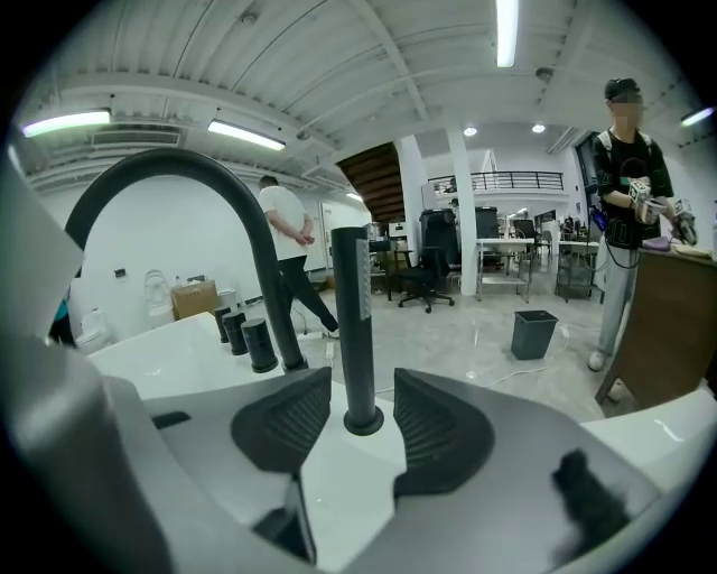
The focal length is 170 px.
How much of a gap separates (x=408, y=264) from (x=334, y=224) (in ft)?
11.485

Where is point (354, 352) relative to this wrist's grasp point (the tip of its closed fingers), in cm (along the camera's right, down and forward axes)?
(0.1, -0.2, 2.0)

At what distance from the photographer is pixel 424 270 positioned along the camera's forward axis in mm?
2032

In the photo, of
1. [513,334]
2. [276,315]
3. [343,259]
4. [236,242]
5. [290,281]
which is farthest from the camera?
[236,242]

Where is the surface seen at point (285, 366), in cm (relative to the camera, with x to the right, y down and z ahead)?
(-9.7, 9.9, 18.9)

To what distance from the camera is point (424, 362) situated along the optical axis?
3.486ft

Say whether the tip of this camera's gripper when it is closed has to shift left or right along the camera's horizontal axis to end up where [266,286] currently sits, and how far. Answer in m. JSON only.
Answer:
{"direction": "left", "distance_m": 0.092}

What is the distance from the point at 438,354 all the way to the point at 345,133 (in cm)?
359.1

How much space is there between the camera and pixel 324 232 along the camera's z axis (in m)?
4.808

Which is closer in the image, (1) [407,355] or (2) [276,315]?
(2) [276,315]

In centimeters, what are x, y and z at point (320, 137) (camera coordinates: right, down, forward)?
(-71.6, -256.1, 231.2)

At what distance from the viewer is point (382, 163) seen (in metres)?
3.094

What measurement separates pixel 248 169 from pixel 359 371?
12.466 feet

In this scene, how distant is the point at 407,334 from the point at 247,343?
4.596 feet

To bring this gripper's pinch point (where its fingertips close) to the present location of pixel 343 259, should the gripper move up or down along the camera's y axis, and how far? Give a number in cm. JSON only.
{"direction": "up", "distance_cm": 7.2}

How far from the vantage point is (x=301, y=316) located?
6.976ft

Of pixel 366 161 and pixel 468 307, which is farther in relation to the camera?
pixel 366 161

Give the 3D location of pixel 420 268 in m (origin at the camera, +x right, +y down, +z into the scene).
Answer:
(0.800, -0.246, 2.260)

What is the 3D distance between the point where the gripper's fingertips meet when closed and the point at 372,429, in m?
0.095

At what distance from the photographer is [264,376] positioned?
0.782 feet

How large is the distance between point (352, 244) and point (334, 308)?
2.358m

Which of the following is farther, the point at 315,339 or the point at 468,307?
the point at 468,307

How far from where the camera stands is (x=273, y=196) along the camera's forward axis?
119.1cm

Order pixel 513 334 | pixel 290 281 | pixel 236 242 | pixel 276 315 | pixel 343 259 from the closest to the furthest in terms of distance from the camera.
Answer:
pixel 343 259 < pixel 276 315 < pixel 513 334 < pixel 290 281 < pixel 236 242

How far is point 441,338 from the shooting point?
1.323m

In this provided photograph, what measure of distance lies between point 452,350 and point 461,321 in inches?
20.96

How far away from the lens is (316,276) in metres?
4.259
